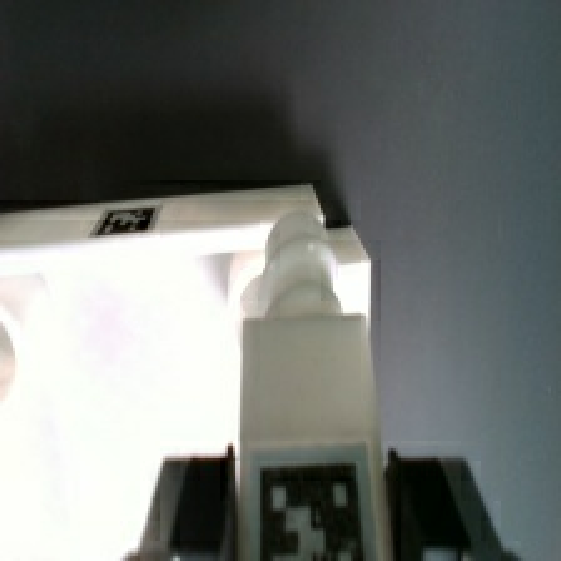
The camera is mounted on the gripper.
### dist point <194, 128> to point <309, 31>, in cm? Round it.
6 cm

### Is point <409, 341> more distant from the camera than 30 cm?
no

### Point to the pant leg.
not visible

